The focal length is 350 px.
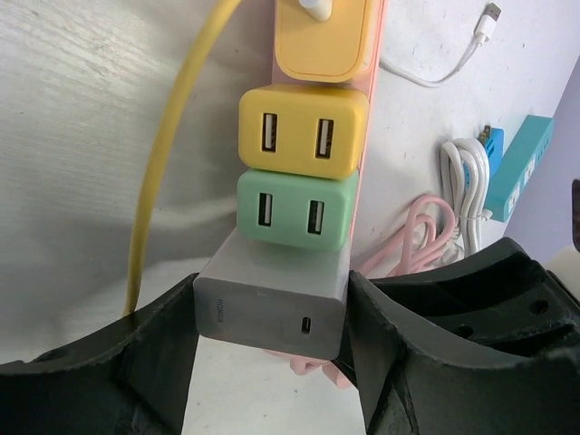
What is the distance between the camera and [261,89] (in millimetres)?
117

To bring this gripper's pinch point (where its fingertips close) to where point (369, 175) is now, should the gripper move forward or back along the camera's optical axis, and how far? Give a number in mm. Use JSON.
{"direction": "forward", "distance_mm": 104}

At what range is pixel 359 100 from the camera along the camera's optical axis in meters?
0.116

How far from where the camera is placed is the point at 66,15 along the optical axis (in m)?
0.106

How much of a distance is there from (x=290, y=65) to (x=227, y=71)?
46 mm

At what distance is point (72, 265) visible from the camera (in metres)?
0.131

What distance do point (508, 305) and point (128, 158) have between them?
173mm

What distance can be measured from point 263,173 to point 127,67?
60 mm

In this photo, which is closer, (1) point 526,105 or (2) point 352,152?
(2) point 352,152

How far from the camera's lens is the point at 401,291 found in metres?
0.205

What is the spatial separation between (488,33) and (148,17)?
12.22 inches

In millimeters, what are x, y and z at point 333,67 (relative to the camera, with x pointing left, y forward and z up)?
(-12, 112, 49)

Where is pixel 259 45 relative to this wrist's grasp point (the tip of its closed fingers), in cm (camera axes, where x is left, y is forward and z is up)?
(0.8, 0.7, 10.2)

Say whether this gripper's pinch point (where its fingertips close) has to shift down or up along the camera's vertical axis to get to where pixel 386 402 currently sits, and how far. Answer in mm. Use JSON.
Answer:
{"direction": "down", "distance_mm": 23}

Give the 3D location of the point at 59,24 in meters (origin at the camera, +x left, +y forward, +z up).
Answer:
(0.071, 0.105, 0.059)

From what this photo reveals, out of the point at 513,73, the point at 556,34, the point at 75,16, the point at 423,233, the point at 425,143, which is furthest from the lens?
the point at 556,34

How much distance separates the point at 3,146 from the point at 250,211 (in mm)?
77

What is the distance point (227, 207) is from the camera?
0.173 meters

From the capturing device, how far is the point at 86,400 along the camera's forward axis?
0.062 m

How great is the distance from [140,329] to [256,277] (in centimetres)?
4.3

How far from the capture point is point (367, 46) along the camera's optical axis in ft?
0.365

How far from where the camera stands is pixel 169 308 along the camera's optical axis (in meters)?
0.106

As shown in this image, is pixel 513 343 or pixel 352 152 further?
pixel 513 343

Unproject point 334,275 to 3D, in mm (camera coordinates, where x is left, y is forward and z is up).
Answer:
(-14, 127, -20)

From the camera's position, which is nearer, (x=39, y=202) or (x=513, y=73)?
(x=39, y=202)

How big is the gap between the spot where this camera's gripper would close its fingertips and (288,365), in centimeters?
13.9

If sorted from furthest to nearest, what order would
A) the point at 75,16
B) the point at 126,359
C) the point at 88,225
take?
the point at 88,225, the point at 75,16, the point at 126,359
